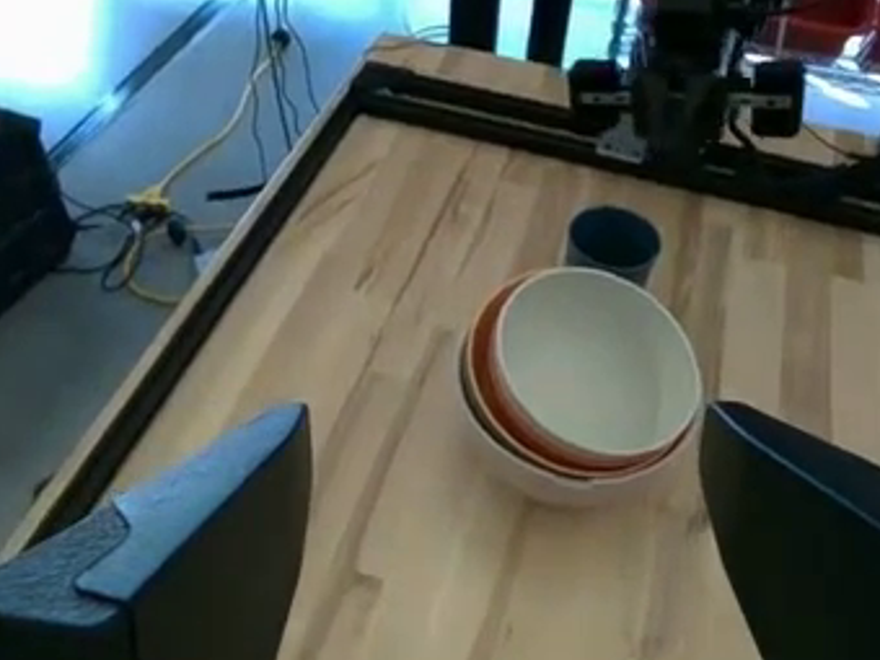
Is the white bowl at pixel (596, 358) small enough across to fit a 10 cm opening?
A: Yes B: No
B
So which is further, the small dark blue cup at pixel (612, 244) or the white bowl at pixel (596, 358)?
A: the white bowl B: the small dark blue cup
B
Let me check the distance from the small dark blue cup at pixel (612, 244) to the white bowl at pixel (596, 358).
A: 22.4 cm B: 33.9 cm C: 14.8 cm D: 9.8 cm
C
